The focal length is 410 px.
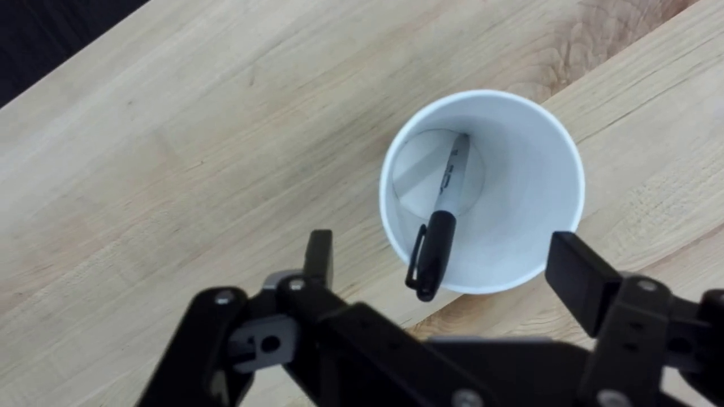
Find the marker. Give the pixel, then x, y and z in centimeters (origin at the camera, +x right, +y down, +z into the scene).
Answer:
(437, 249), at (3.2, 1.9, 18.2)

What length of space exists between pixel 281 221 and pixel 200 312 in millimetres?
189

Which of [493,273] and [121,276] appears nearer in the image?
[493,273]

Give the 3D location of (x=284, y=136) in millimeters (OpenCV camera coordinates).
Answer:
(-54, -46, 281)

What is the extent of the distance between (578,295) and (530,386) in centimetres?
7.0

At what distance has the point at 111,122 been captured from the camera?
0.910 ft

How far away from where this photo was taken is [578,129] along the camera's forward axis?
283 millimetres

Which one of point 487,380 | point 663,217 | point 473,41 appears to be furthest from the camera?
point 663,217

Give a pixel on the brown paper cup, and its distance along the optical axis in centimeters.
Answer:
(526, 192), 22.4 centimeters

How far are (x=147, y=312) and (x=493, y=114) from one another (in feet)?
0.88

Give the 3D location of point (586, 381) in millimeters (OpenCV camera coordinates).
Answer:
(40, 31, 74)

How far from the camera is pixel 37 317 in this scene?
29.8 centimetres

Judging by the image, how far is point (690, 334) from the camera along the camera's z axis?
111 mm

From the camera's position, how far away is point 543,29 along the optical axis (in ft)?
0.90

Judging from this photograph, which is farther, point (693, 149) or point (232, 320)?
point (693, 149)

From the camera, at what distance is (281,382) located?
0.31 m

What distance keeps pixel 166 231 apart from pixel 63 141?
0.09m

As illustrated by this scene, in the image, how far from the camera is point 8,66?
1.12m

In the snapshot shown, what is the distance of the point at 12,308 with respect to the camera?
29.6cm
